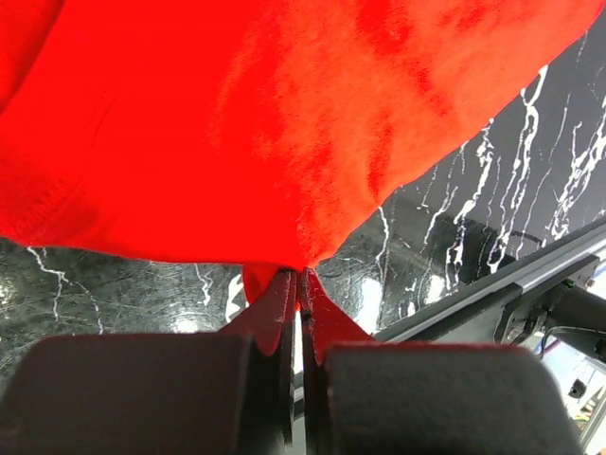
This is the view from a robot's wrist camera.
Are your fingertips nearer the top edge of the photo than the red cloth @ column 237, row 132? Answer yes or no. No.
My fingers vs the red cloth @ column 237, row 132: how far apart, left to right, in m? Probably 0.022m left.
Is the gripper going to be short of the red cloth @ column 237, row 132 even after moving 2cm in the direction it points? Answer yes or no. Yes.
